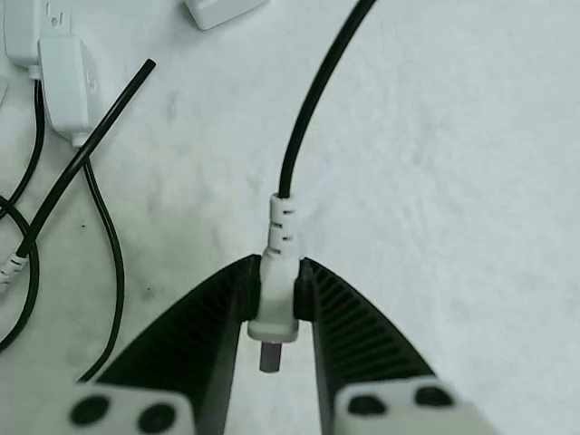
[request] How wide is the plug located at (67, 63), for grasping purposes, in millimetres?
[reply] Around 29 mm
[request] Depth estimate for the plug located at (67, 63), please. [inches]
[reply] Around 8.2 in
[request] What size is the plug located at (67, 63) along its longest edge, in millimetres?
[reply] Around 56 mm
